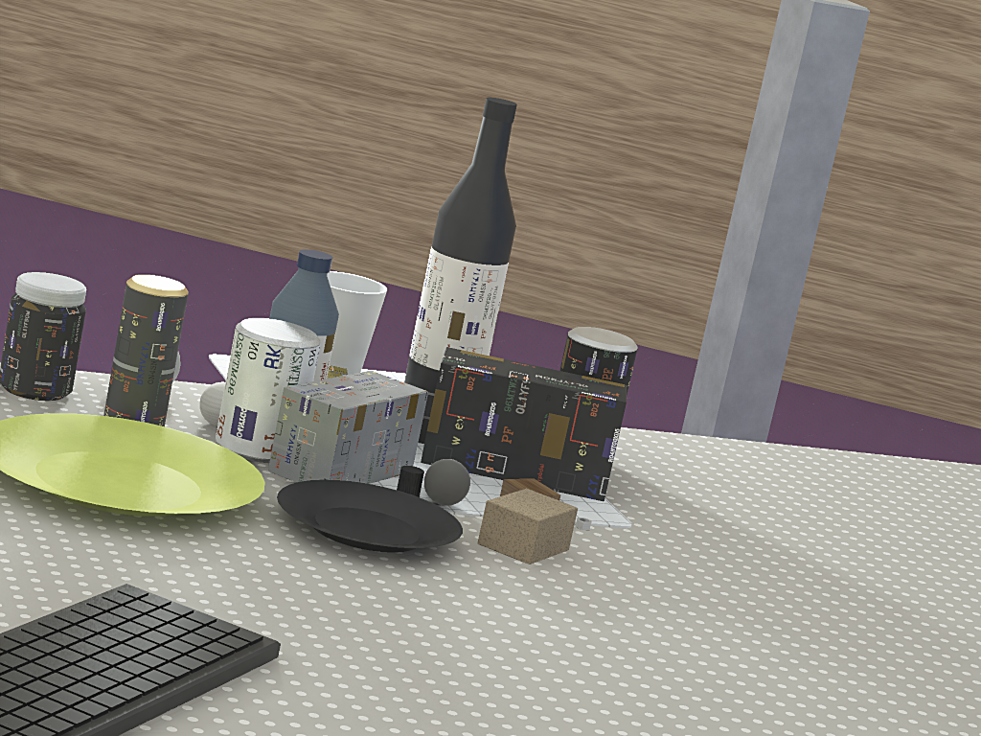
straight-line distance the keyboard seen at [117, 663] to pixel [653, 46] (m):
4.05
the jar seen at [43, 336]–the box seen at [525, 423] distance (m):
0.43
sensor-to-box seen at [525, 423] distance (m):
2.25
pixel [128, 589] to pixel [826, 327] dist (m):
3.96
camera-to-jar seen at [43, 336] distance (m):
2.20
